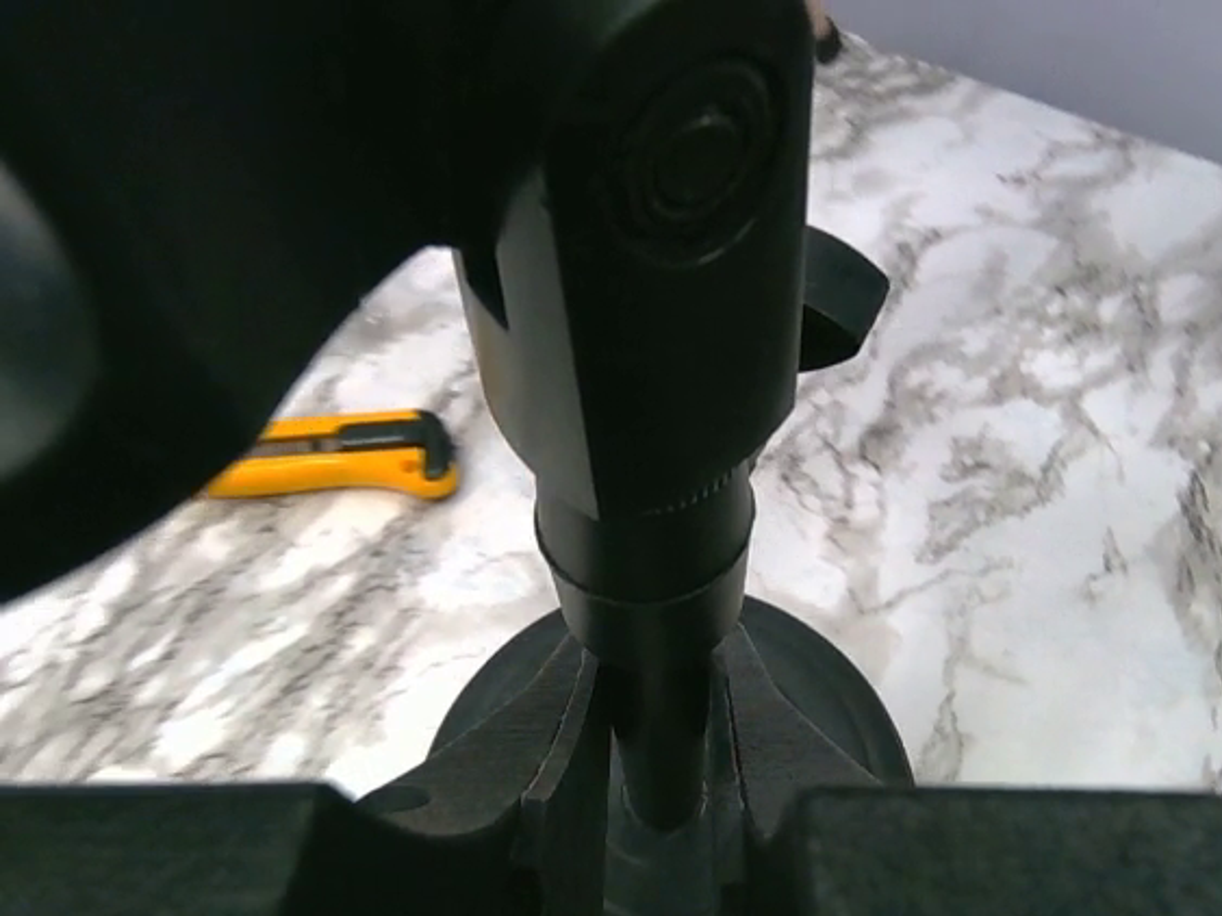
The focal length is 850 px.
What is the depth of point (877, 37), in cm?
56.0
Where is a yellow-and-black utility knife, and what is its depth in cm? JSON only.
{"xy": [370, 450], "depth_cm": 31.0}
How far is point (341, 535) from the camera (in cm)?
30.7
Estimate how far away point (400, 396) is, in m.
0.35
